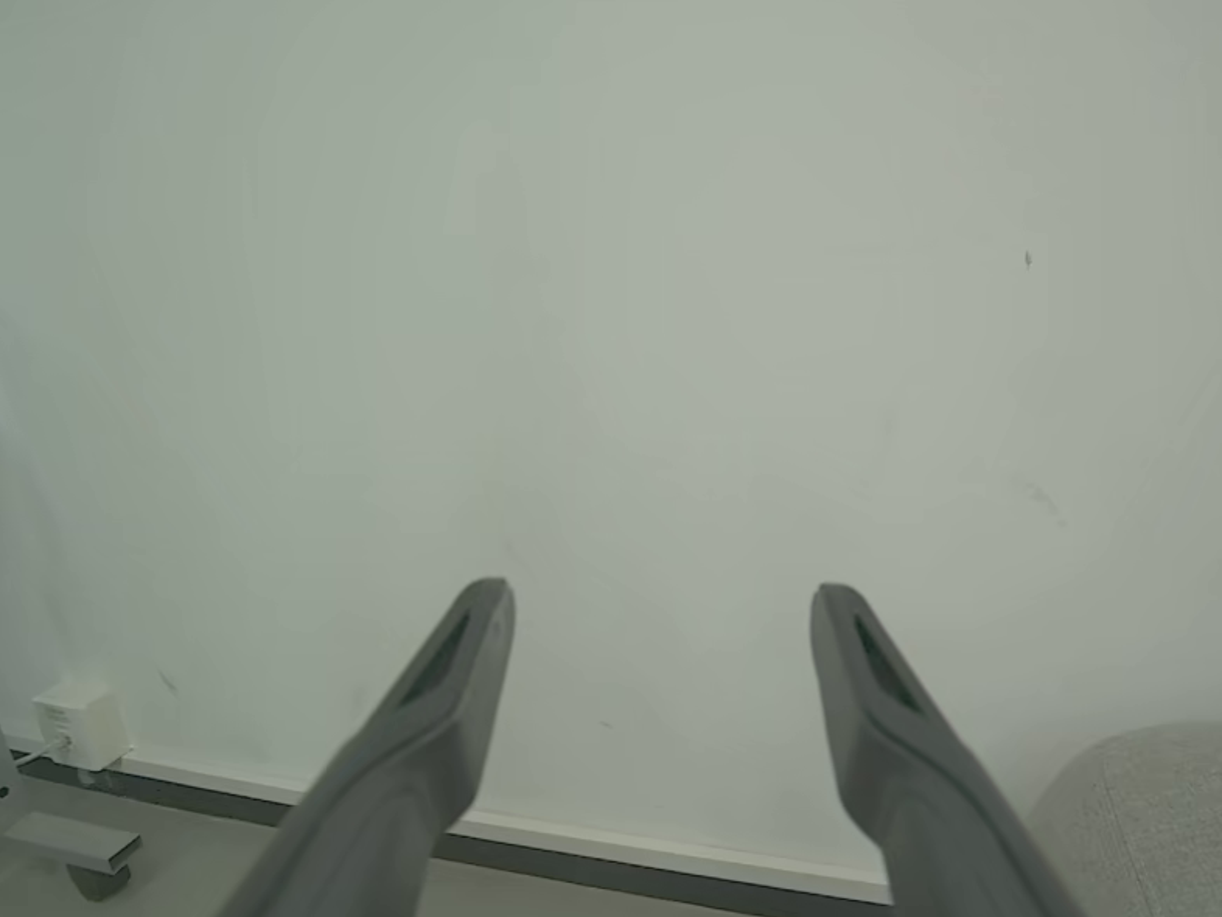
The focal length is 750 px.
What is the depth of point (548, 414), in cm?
63.0
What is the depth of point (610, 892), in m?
0.793
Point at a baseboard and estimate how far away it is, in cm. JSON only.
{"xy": [692, 858], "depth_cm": 74.3}
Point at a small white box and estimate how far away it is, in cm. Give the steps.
Location: (76, 707)
Opposite edges: (69, 679), (94, 769)
Span in the image = √((94 − 69)² + (769 − 679)²) = 93 px
Real span ≈ 11.4 cm
Depth = focal length × real span / span in the image = 750 × 11.4 / 93 = 91.9 cm
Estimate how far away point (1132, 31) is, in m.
0.434
